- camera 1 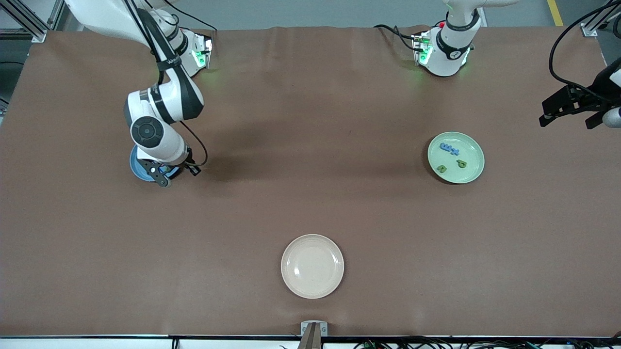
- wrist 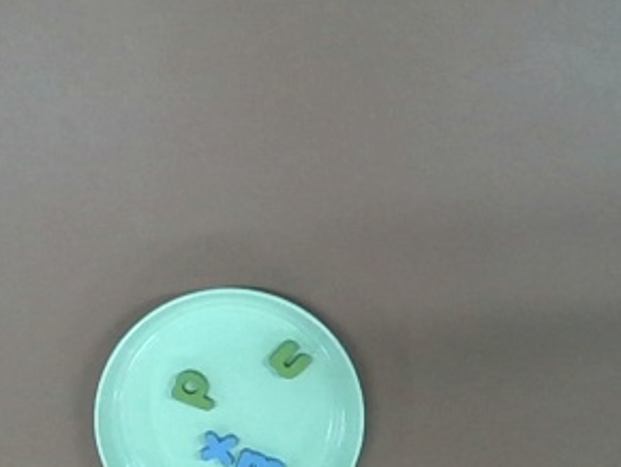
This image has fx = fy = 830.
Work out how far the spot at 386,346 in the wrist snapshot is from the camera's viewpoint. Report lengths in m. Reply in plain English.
Looking through the camera, the spot at 386,346 in the wrist snapshot is about 0.64 m away.

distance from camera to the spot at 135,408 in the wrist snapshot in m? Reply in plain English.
Seen from the camera, the spot at 135,408 in the wrist snapshot lies at a depth of 0.62 m.

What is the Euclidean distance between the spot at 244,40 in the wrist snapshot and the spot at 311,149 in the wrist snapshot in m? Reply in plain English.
The Euclidean distance from the spot at 244,40 in the wrist snapshot to the spot at 311,149 in the wrist snapshot measures 0.09 m.

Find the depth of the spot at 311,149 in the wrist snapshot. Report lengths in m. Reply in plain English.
The camera's distance to the spot at 311,149 in the wrist snapshot comes out to 0.62 m.

